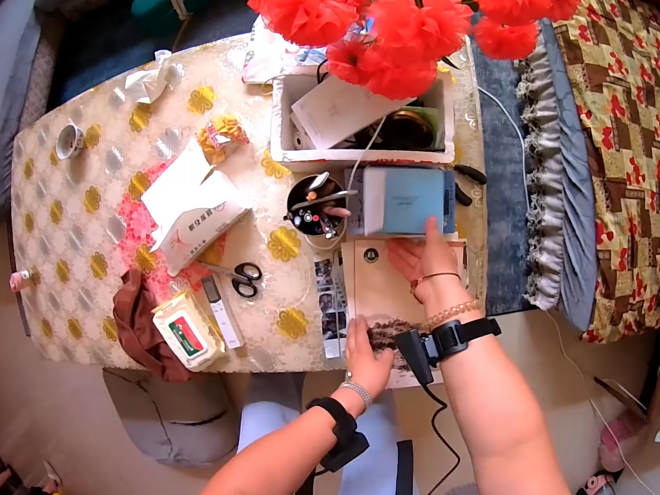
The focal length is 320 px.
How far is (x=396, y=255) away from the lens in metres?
0.464

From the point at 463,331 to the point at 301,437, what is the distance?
0.715 feet

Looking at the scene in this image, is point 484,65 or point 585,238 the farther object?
point 484,65

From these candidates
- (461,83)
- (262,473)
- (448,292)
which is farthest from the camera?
(461,83)

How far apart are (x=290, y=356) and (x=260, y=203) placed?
0.308 meters

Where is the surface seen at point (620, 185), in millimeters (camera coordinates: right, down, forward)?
(703, -180, 544)

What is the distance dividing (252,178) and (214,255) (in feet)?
0.541

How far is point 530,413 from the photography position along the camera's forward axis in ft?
0.819

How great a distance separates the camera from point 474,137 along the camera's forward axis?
0.554 meters

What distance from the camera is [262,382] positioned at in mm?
894

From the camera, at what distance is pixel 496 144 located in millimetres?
972

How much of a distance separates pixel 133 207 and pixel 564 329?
1.529m

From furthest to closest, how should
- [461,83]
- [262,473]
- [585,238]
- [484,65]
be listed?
[484,65] → [585,238] → [461,83] → [262,473]

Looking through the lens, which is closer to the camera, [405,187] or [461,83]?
[405,187]

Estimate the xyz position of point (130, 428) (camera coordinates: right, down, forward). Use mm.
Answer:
(-892, 739, 1036)

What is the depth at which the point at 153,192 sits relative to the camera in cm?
59.0

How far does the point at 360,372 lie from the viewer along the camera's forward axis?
418 millimetres

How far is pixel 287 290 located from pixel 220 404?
2.222 feet

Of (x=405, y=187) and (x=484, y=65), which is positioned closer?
(x=405, y=187)

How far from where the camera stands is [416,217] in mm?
443

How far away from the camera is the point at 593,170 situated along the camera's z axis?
1.943 ft

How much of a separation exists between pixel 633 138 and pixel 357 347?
876 millimetres

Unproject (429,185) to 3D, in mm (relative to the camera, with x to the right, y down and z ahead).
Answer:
(138, -89, 436)
